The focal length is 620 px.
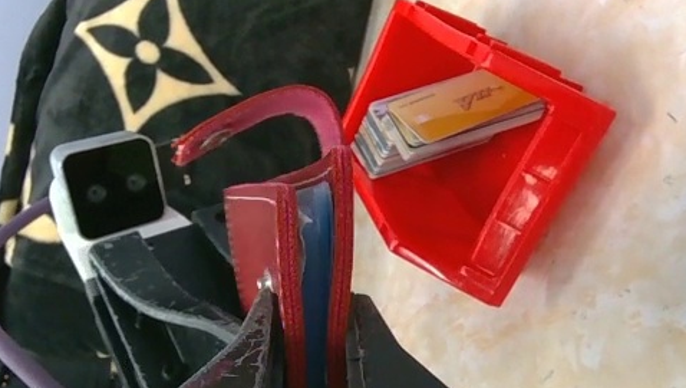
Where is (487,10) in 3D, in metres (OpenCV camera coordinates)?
(0.107, -0.135, 0.464)

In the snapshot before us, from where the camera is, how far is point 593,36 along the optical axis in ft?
1.172

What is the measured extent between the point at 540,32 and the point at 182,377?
0.307m

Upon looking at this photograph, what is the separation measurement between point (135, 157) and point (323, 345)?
8.15 inches

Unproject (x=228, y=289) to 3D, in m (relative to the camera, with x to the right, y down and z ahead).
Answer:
(-0.048, 0.040, 0.258)

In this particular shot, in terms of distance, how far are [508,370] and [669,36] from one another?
197 millimetres

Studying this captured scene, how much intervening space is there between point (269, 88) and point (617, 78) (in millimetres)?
341

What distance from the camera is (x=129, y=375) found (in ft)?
0.776

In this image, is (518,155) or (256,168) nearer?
(518,155)

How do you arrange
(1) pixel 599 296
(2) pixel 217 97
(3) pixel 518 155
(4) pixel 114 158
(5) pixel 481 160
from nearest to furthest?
(4) pixel 114 158 < (1) pixel 599 296 < (3) pixel 518 155 < (5) pixel 481 160 < (2) pixel 217 97

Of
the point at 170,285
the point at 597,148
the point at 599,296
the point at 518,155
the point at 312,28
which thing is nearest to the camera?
the point at 170,285

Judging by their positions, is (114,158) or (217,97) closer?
(114,158)

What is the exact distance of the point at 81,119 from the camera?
58.1cm

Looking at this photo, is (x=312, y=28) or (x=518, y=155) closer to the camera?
(x=518, y=155)

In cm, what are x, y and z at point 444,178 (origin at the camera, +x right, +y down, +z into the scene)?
(7.3, -1.1, 44.9)

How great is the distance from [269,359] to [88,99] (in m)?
0.542

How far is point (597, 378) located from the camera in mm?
298

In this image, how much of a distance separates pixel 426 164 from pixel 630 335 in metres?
0.204

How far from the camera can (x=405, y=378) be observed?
0.091 meters

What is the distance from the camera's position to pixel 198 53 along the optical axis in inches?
22.57

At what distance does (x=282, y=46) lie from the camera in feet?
1.963

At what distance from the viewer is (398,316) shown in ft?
1.567

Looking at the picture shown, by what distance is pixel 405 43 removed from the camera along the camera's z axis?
0.427m
